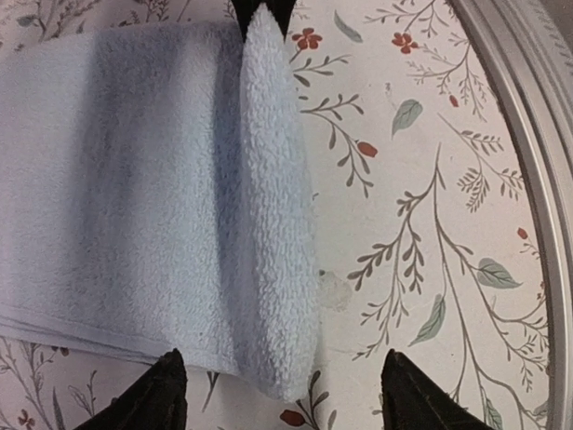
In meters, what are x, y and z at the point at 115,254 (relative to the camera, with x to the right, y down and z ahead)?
(-0.081, 0.019, 0.135)

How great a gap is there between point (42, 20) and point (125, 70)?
4.99 inches

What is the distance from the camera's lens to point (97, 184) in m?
0.14

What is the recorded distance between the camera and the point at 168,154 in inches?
5.81

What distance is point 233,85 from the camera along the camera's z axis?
0.16 m

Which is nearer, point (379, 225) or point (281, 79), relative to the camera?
point (281, 79)

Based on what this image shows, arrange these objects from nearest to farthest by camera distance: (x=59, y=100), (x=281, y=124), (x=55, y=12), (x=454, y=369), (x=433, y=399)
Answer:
1. (x=433, y=399)
2. (x=281, y=124)
3. (x=454, y=369)
4. (x=59, y=100)
5. (x=55, y=12)

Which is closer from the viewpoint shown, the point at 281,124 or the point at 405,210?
the point at 281,124

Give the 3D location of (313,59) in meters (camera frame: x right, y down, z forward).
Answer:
(0.015, -0.088, 0.164)

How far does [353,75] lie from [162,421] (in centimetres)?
18.0

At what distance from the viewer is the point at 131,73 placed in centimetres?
15.8

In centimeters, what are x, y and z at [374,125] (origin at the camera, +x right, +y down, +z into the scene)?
(4.6, -4.6, 15.6)

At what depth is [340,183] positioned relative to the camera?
14.8cm

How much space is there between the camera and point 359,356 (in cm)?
13.0

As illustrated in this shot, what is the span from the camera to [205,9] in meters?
0.17

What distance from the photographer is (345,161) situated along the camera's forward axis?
151mm

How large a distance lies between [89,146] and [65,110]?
34mm

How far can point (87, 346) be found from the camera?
0.12m

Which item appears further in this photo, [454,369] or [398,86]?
[398,86]

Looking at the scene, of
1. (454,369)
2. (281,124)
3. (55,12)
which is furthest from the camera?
(55,12)

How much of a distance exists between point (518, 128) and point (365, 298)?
0.15 metres

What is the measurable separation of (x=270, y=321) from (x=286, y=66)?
9.2 cm

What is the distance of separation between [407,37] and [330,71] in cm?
6.5
